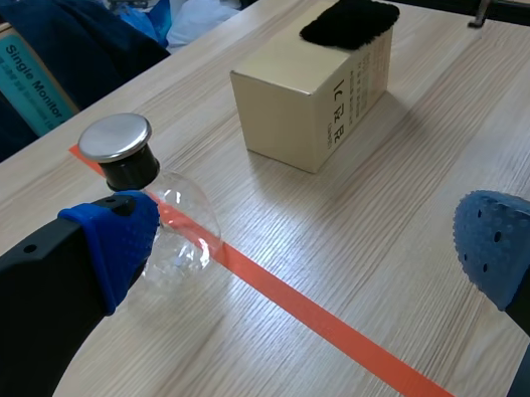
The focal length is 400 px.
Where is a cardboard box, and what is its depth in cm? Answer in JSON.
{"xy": [305, 93], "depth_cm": 35.2}
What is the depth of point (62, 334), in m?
0.080
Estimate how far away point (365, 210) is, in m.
0.382
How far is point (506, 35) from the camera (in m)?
0.542
